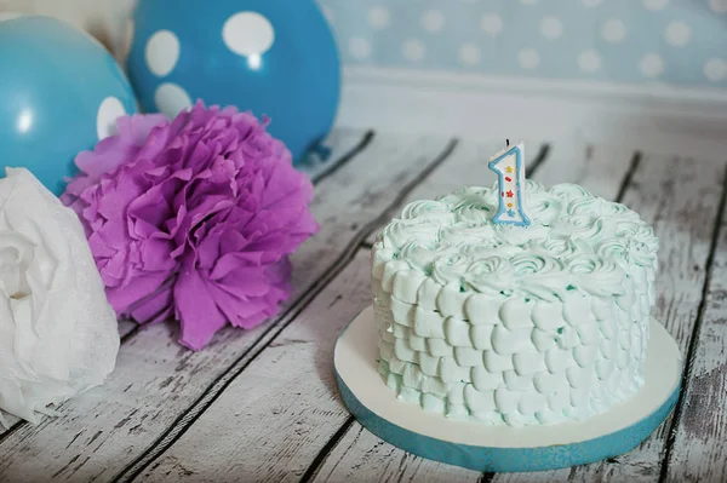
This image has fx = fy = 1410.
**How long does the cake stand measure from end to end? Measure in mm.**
About 227 mm

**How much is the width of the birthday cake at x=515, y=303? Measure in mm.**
About 199 mm

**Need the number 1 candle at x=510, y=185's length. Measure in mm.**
About 63 mm

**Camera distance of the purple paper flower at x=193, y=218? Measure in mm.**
About 1140 mm

